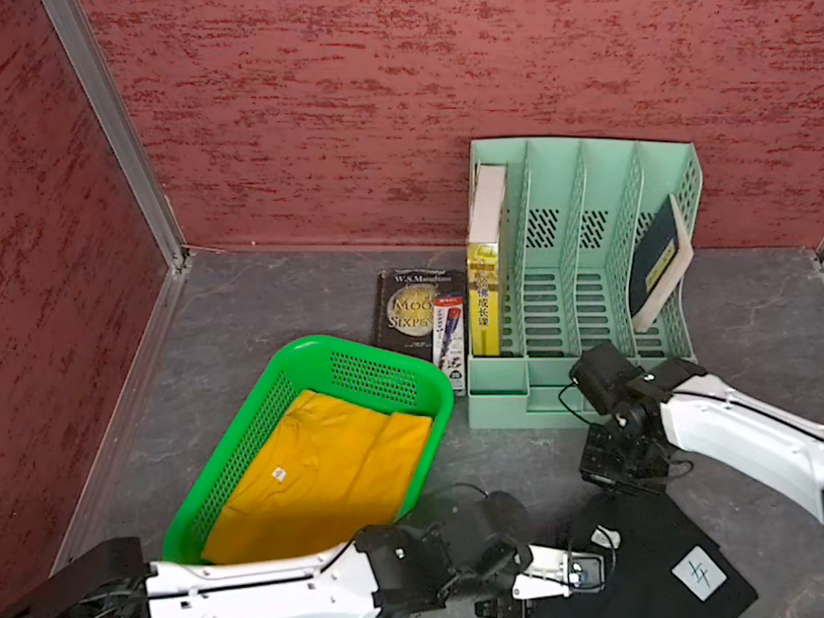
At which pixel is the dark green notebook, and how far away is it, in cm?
(658, 260), 104.2 cm
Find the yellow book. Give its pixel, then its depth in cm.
(484, 239), 87.1 cm
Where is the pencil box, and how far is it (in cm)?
(449, 314), 109.3 cm
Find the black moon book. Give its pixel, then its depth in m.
(405, 296), 1.140 m
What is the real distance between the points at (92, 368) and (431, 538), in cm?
67.2
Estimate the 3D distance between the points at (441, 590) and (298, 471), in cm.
37.6
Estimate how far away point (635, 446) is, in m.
0.736
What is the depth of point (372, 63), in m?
0.979
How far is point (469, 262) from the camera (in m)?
0.888
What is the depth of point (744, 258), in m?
1.237
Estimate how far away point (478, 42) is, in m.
0.956
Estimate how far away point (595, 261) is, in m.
1.189
